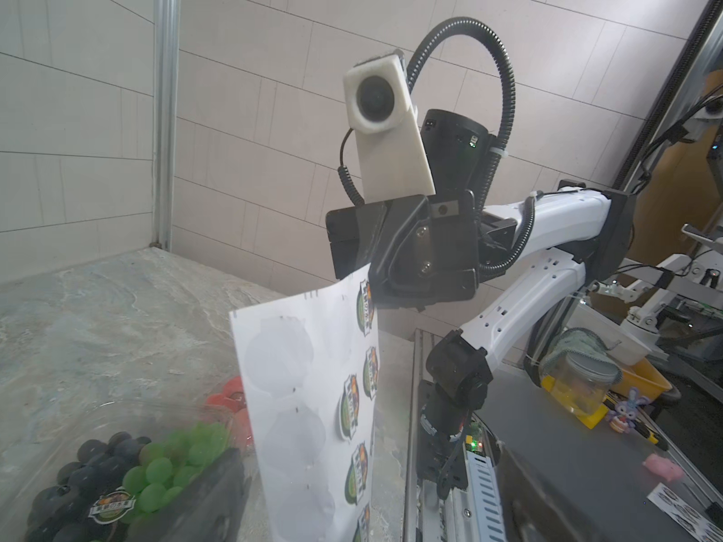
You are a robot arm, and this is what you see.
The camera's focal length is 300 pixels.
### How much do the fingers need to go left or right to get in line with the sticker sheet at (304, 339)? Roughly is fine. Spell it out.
left two centimetres

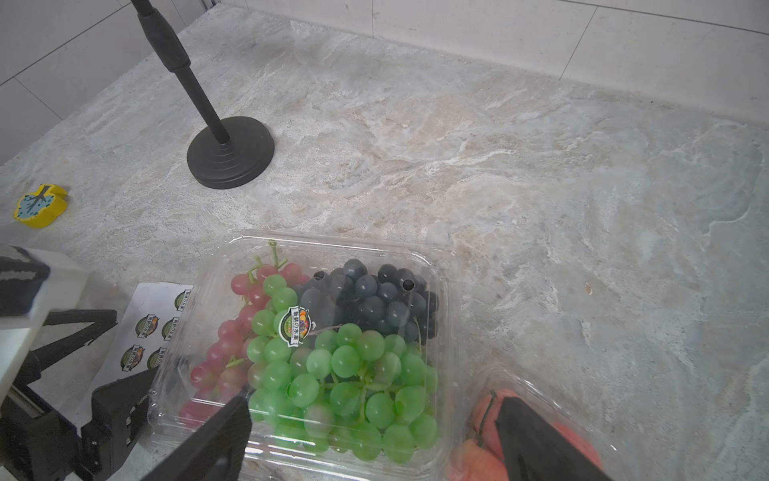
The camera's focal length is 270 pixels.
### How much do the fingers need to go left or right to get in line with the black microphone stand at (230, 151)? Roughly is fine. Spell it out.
left nineteen centimetres

